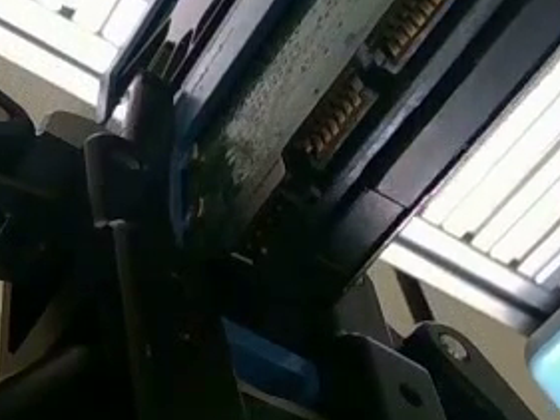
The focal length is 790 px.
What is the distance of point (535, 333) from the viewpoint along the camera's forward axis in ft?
1.767

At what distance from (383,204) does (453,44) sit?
2.4 cm

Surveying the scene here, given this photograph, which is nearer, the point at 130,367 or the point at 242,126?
the point at 130,367

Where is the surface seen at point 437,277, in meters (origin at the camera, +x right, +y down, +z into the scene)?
(0.099, 0.043, 0.525)

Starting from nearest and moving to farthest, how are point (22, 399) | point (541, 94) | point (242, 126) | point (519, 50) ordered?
point (22, 399) < point (519, 50) < point (242, 126) < point (541, 94)

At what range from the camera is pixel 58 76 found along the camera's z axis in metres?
0.418

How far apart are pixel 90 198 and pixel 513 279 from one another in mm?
460

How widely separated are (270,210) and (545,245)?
43.5 cm

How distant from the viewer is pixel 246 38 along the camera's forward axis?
133 mm

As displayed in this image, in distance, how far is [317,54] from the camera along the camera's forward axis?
119 mm

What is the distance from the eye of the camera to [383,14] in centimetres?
10.9

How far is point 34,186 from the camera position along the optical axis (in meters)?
0.109

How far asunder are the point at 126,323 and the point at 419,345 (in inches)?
2.18

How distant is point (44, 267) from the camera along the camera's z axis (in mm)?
112

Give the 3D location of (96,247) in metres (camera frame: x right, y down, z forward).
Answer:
(-0.024, 0.005, 0.100)

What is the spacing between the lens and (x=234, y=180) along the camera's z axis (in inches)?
4.90

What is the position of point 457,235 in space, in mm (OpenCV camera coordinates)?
(108, 16, 508)

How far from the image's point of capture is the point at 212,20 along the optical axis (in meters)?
0.155

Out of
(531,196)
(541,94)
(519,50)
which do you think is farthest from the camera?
(531,196)

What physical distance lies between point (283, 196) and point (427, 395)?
0.109 ft

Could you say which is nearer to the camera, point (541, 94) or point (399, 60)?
point (399, 60)

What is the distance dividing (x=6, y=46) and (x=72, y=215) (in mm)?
328

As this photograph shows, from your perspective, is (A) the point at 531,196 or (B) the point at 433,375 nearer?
(B) the point at 433,375
